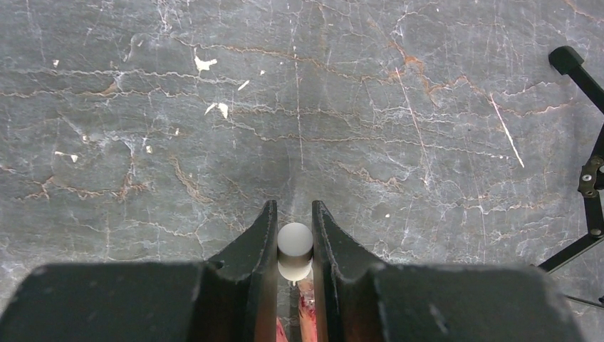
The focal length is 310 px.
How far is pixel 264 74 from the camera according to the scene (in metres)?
0.171

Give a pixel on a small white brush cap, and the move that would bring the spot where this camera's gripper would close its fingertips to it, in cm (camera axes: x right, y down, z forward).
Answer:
[294,243], offset (-0.1, 1.1, -3.0)

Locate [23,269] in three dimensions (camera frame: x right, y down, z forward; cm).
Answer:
(-12.1, 4.3, 13.4)

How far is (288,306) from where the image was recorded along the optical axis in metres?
0.176

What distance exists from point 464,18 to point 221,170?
0.206 metres

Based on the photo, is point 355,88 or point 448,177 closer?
point 355,88

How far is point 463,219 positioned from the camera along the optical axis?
227 millimetres

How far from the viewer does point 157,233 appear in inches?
6.02

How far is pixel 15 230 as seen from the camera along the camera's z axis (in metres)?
0.133

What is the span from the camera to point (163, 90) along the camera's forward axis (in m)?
0.153

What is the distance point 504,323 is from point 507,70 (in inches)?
10.70

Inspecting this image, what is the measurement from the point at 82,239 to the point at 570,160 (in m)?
0.368

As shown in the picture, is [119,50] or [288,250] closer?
[288,250]

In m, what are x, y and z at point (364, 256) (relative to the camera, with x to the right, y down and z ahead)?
(0.017, 0.023, 0.082)

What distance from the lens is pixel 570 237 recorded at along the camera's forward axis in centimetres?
27.5

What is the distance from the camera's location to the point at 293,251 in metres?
0.118

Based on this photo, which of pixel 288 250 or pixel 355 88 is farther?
pixel 355 88

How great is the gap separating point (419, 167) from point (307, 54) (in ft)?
0.348
